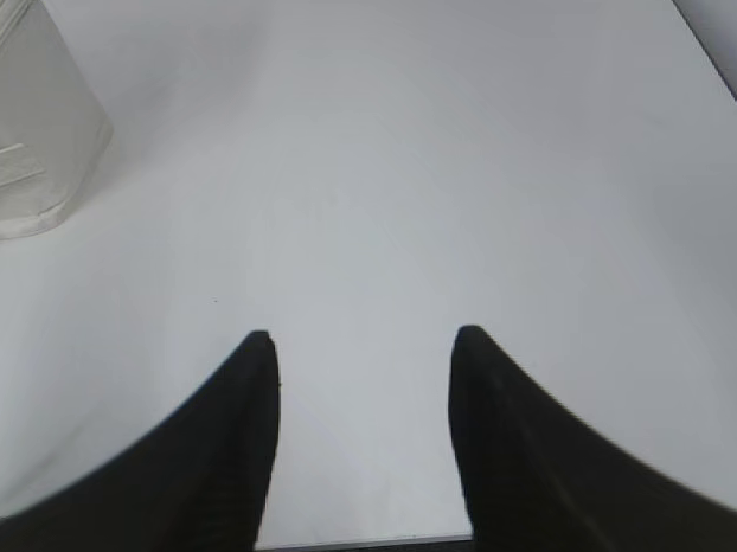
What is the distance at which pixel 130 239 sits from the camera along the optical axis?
1.335 feet

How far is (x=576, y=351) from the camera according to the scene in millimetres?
326

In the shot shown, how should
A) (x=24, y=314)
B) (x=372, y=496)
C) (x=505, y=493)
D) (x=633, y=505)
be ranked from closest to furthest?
(x=633, y=505) → (x=505, y=493) → (x=372, y=496) → (x=24, y=314)

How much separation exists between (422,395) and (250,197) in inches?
7.46

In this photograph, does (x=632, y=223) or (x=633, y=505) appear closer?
(x=633, y=505)

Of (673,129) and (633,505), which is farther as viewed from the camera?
(673,129)

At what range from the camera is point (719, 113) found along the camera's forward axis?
0.398 metres

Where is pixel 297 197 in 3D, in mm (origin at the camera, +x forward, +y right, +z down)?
(408, -50, -56)

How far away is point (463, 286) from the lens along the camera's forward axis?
1.165 feet

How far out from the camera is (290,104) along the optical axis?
1.499ft

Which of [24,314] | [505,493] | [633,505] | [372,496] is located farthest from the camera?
[24,314]

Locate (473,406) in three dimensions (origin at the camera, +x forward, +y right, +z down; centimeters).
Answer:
(10.1, 1.8, 2.2)

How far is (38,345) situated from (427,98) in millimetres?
318

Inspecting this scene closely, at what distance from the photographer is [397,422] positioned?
12.51 inches

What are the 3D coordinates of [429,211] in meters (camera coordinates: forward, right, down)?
(0.387, 0.041, -0.043)

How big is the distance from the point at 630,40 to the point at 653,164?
125mm

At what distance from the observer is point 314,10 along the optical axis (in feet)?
1.695

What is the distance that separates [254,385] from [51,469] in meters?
0.293

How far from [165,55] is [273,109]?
0.132m

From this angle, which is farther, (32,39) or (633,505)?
(32,39)

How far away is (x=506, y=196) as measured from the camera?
1.265 ft

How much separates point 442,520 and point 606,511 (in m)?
0.247

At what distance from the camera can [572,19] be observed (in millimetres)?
466
